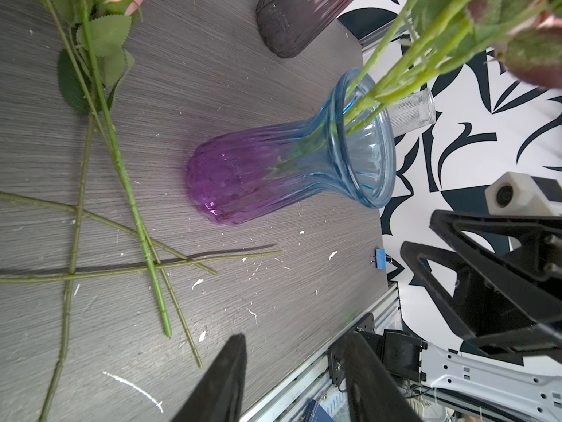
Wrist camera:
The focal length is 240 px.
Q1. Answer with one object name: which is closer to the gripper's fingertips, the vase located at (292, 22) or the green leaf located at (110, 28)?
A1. The green leaf.

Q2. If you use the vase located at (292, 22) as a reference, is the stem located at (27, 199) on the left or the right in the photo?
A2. Left.

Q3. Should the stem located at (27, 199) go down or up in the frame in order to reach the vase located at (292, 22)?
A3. Up.

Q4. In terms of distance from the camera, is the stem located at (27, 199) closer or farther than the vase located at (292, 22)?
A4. Closer.

